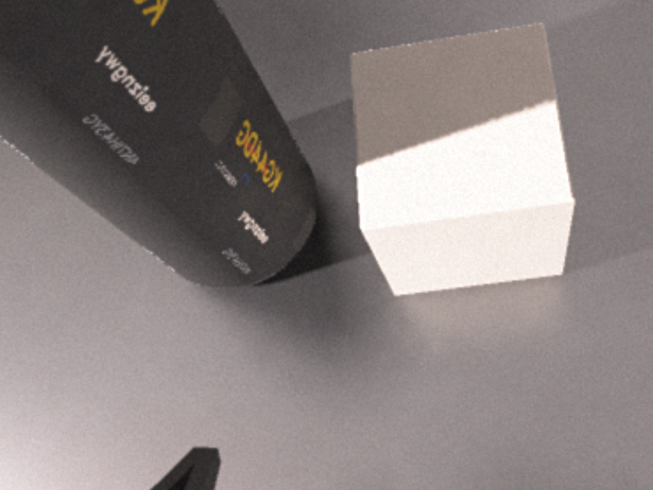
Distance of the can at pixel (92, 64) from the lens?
128 millimetres

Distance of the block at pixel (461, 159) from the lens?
164 millimetres

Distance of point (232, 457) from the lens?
200 millimetres

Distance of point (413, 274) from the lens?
191 millimetres

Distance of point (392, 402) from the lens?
194 millimetres

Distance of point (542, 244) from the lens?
175 millimetres

